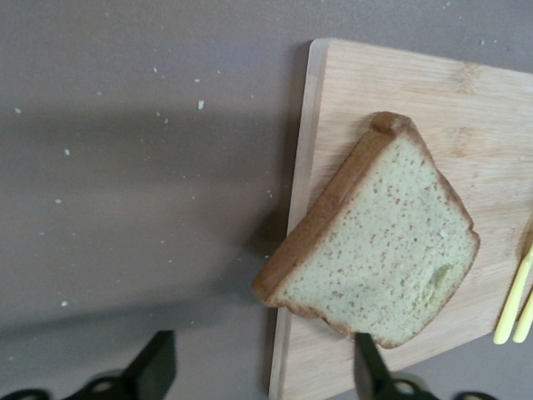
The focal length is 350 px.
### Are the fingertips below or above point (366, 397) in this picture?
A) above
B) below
A) above

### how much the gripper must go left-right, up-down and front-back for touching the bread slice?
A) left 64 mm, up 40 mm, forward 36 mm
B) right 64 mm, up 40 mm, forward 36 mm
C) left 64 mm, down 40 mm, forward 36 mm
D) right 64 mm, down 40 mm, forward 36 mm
B) right 64 mm, up 40 mm, forward 36 mm

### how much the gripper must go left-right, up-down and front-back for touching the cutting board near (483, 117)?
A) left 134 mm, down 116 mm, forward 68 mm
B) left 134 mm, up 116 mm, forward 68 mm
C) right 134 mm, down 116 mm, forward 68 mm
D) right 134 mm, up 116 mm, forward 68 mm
D) right 134 mm, up 116 mm, forward 68 mm

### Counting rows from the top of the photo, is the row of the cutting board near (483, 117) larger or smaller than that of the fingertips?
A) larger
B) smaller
B) smaller

